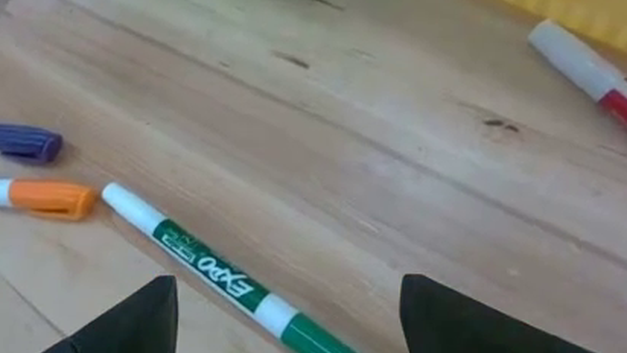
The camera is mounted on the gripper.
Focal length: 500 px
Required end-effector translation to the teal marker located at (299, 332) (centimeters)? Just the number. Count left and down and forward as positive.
[-0.8, 3.7, 3.7]
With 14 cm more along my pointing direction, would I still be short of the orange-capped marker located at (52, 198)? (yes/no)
No
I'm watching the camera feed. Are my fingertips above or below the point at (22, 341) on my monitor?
Above
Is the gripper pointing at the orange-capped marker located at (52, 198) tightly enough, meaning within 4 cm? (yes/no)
No
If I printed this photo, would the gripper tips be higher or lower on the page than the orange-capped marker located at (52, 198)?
Lower
